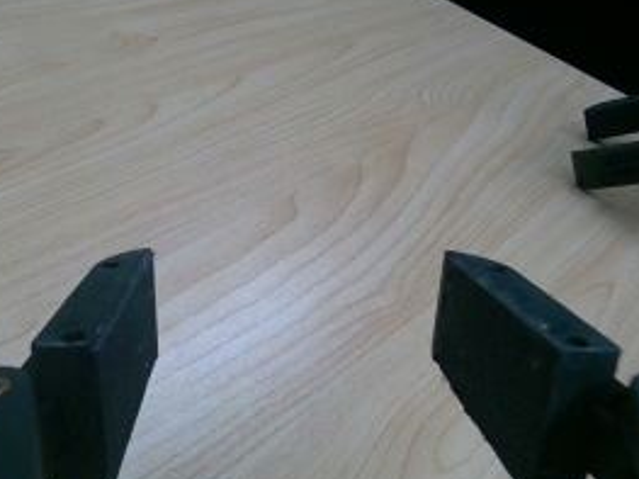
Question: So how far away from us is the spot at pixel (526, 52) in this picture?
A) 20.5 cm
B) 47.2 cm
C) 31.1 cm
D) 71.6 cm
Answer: B

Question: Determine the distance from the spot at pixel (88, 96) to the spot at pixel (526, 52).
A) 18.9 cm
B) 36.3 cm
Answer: B

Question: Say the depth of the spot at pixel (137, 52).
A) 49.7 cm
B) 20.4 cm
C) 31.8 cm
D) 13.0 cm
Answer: C

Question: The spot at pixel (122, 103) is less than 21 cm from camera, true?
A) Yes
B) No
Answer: B

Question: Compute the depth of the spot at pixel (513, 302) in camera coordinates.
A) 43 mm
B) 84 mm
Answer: B

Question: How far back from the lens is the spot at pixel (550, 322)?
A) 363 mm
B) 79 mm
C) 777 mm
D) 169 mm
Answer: B

